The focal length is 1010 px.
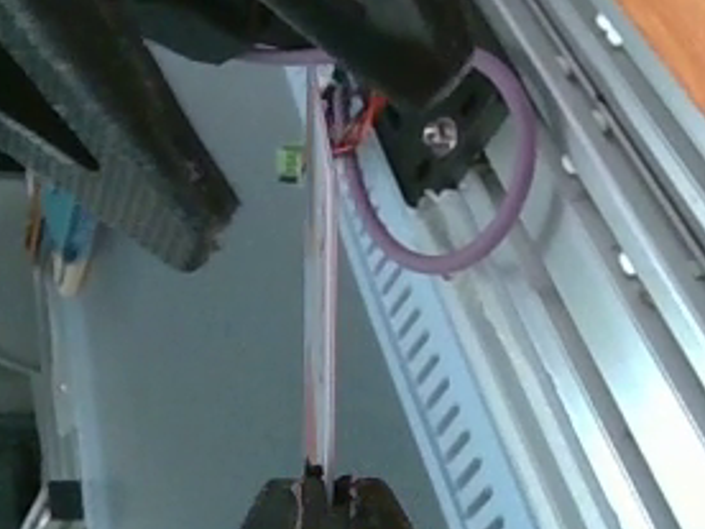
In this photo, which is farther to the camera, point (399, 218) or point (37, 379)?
point (37, 379)

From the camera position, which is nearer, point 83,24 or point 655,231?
point 83,24

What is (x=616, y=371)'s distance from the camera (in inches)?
12.19

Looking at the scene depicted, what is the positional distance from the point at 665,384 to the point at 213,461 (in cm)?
31.0

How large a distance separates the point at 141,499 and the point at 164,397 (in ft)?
0.222

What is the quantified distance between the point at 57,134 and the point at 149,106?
2.0cm

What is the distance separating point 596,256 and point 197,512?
318 mm

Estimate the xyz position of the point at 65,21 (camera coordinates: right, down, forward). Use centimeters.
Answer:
(-3.0, -2.5, 10.1)

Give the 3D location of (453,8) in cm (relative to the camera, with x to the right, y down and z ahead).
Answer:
(1.3, -3.4, 13.0)

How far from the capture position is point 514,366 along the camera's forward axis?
0.347m

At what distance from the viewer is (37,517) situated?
742 millimetres

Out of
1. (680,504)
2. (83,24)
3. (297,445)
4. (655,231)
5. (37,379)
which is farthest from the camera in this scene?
(37,379)

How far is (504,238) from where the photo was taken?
13.81 inches

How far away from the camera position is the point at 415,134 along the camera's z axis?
1.296 feet

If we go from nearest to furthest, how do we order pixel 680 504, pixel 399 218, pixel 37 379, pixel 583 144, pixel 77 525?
pixel 680 504
pixel 583 144
pixel 399 218
pixel 77 525
pixel 37 379

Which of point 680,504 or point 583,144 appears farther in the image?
point 583,144

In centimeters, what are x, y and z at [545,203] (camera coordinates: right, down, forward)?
(6.5, -2.1, 34.1)

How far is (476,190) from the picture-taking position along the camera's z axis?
1.224 ft

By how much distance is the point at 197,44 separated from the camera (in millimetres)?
375

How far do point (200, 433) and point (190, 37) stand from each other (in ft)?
0.885

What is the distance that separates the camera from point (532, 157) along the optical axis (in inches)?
13.29

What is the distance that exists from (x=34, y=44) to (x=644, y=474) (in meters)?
0.247

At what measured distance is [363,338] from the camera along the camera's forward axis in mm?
428
